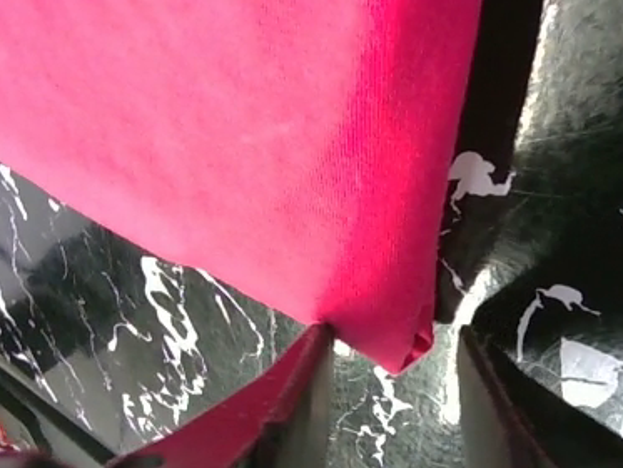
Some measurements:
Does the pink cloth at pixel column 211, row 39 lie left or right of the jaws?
left
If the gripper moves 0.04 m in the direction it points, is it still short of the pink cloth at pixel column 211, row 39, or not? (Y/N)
N
